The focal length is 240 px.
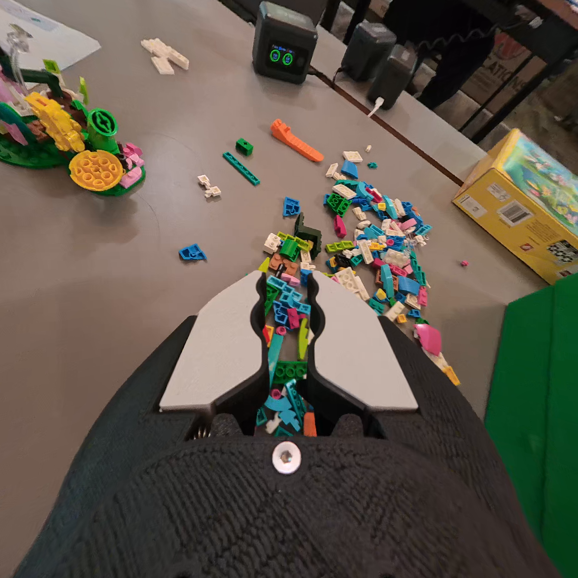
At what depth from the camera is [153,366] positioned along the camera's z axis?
0.074 meters

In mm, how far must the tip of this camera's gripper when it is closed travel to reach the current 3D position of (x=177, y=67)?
325

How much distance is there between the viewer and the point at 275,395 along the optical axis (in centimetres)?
17.1

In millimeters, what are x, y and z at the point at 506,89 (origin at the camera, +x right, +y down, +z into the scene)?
(2323, -2133, 2594)

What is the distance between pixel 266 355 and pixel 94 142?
0.201 m

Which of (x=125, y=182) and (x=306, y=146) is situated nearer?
(x=125, y=182)

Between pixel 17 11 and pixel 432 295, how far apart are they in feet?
1.715

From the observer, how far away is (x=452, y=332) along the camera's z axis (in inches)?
9.89

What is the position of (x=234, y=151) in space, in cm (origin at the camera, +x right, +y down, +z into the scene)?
(-6.0, -14.9, 26.3)

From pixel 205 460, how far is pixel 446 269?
32.2 cm

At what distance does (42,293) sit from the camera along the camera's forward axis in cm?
15.6

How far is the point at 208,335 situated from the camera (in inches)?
3.34

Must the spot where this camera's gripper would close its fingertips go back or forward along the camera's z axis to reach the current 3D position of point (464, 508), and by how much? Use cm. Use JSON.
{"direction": "back", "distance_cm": 10.1}

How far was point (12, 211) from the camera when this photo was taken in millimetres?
170

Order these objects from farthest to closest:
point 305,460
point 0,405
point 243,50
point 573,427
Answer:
point 243,50 > point 573,427 > point 0,405 > point 305,460

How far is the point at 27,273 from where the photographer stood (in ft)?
0.517

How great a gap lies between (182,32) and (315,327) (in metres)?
0.449

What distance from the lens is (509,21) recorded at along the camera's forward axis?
1001 mm

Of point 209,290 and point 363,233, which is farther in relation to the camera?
point 363,233

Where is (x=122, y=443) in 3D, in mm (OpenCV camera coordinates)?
(-38, 35, 55)

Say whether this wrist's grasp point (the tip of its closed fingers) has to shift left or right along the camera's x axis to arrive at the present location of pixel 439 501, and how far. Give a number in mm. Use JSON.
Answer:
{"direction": "right", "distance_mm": 28}

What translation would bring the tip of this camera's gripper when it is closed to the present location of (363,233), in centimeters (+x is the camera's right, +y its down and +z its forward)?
(8.1, -5.2, 11.6)

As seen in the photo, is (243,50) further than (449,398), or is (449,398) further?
(243,50)

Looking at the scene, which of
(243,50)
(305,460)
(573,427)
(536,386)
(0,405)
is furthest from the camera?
(243,50)

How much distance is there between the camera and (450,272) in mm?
291

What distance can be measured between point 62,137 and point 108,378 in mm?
159

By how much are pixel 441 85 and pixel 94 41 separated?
5.920ft
